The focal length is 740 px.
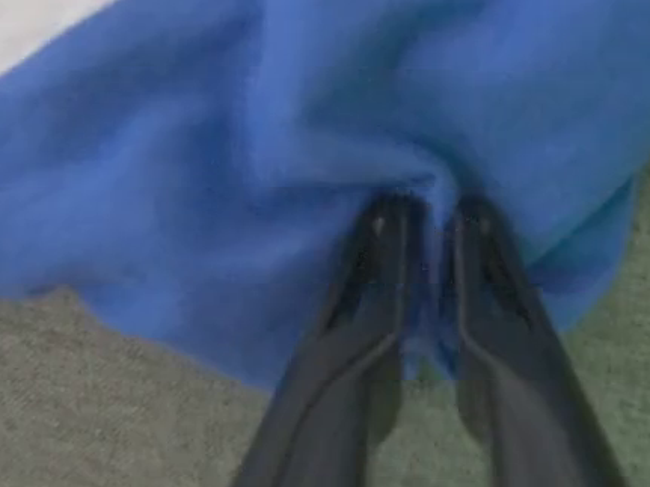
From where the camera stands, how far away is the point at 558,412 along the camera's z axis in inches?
2.57

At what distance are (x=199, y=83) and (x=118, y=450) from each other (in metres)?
0.070

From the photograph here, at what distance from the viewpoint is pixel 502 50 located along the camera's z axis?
0.271ft

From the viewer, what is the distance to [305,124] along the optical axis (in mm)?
90

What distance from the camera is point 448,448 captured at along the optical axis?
11.3 cm

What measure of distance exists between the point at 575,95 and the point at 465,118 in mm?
13

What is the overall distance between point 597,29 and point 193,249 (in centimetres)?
5.8

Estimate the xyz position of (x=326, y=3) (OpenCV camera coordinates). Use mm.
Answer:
(0, -28, 86)

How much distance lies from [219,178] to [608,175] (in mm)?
50

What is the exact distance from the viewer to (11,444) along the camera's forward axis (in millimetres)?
148

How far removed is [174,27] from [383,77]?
1.15 inches

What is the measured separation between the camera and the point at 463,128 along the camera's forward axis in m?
0.088

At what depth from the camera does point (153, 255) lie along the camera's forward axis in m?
0.102

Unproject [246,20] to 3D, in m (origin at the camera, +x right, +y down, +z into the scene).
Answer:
(-0.010, -0.029, 0.095)

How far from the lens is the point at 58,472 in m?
0.145

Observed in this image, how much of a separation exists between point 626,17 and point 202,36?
53mm

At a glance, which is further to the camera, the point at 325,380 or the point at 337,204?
the point at 337,204

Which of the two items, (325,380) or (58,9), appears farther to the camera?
(58,9)

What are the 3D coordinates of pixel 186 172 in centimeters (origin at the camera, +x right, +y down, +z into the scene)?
(-1.8, -0.9, 9.9)

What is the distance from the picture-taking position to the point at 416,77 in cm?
8.7
